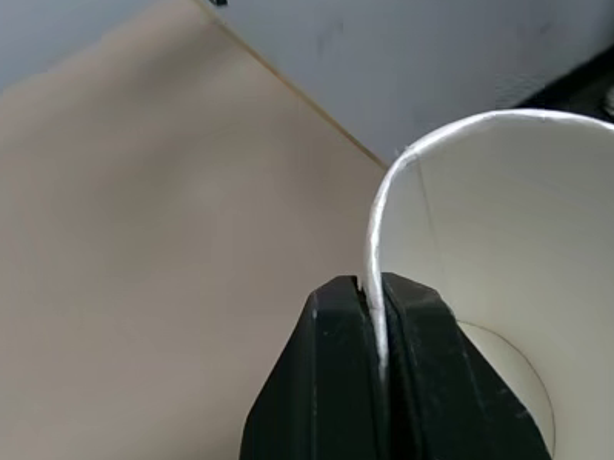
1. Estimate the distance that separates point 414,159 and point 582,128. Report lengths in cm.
It's about 2.9 cm.
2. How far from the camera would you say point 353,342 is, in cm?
Close to 7.0 cm.
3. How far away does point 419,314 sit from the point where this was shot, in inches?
It's about 2.9 in away.
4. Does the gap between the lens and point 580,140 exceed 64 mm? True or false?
True
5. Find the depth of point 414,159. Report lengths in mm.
The depth is 97 mm.
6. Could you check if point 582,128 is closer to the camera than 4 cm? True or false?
False
